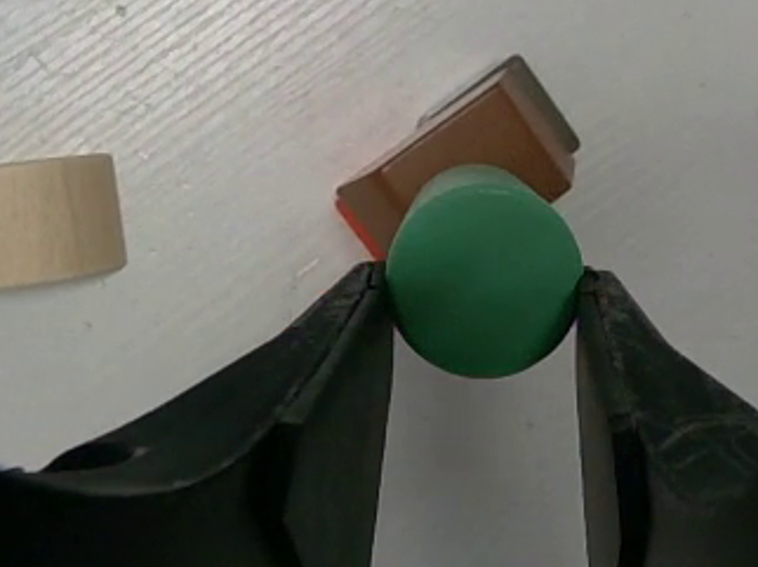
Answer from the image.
Prompt: To drag the brown block at (502, 123) across to the green cylinder, does it go up or down in the image?
Response: down

Prompt: relative to the camera, is the brown block at (502, 123) farther or closer than the green cylinder?
Response: farther

Prompt: To be horizontally centred in the wrist-camera photo, does the brown block at (502, 123) need to move right or left?
Response: left

Prompt: Would a finger opening of 48 millimeters be too small for the green cylinder? Answer yes or no.
Response: no

